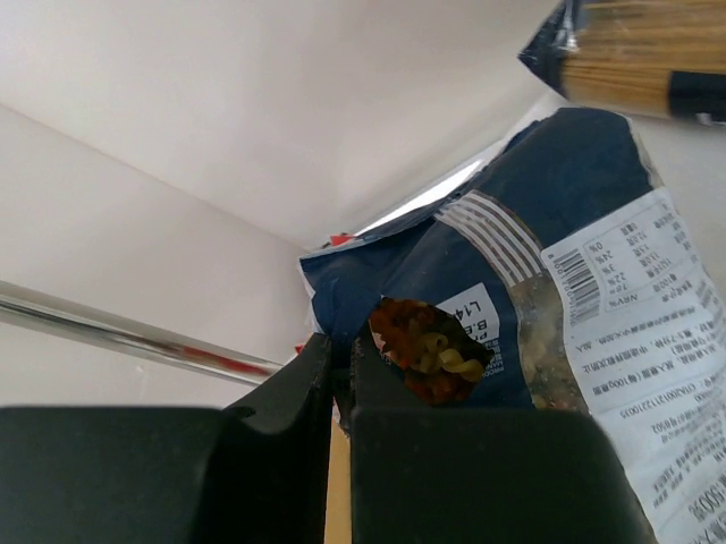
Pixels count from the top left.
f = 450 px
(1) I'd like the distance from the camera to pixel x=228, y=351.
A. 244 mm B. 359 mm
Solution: B. 359 mm
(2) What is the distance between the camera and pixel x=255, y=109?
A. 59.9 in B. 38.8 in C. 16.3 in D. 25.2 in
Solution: C. 16.3 in
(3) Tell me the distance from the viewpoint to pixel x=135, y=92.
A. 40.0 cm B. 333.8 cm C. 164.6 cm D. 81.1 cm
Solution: A. 40.0 cm
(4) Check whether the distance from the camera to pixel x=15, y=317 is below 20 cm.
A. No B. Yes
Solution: A. No
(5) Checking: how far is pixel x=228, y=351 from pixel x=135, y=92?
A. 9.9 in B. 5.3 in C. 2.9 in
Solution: A. 9.9 in
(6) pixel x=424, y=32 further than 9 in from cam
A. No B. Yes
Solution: B. Yes
